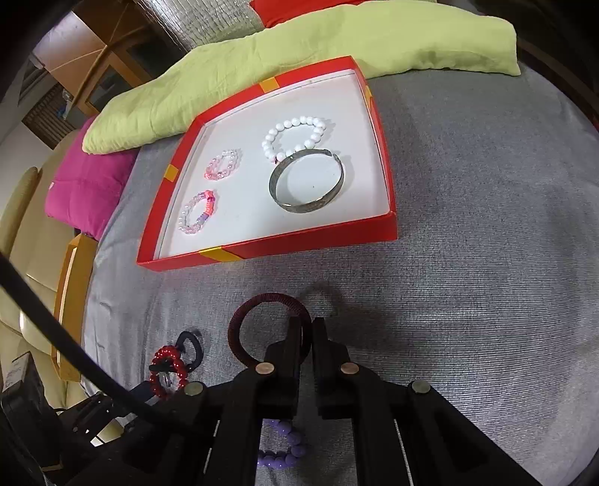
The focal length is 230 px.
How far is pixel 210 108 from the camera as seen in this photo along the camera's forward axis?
284 mm

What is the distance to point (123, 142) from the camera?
1.035 feet

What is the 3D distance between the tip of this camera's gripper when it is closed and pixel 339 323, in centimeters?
2.1

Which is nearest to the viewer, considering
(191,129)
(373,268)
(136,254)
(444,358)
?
(444,358)

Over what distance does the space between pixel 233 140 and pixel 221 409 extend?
28.7cm

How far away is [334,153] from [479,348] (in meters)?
0.17

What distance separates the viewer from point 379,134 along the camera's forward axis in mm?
143

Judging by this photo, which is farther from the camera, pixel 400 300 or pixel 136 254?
pixel 136 254

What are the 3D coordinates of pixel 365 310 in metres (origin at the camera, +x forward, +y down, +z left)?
(0.130, 0.028, -0.037)

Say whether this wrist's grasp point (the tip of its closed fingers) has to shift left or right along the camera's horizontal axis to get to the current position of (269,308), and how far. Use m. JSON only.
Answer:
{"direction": "left", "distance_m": 0.024}

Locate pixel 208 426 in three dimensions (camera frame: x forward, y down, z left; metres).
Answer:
(0.054, 0.051, 0.030)

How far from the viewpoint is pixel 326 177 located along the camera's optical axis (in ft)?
0.56

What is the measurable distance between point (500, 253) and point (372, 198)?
9.7cm

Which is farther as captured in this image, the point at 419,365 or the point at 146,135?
the point at 146,135

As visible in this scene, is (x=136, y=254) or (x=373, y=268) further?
(x=136, y=254)

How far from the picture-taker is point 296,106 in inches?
9.05

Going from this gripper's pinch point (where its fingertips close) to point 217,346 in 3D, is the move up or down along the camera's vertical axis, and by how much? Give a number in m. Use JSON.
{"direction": "down", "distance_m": 0.027}

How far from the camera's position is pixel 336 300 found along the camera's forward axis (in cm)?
13.9

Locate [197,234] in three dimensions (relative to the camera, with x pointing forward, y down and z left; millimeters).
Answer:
(214, -29, 107)

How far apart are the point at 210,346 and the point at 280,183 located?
0.14 metres

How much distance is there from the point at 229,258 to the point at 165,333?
106 millimetres

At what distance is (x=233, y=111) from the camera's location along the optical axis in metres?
0.29

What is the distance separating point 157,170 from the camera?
1.109 ft

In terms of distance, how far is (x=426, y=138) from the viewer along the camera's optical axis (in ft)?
0.52

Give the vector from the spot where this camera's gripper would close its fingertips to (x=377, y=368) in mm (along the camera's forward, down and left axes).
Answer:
(-14, 23, -40)

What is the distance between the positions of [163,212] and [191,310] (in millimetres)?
151

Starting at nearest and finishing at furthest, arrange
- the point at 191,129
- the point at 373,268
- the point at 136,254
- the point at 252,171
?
the point at 373,268 → the point at 252,171 → the point at 136,254 → the point at 191,129
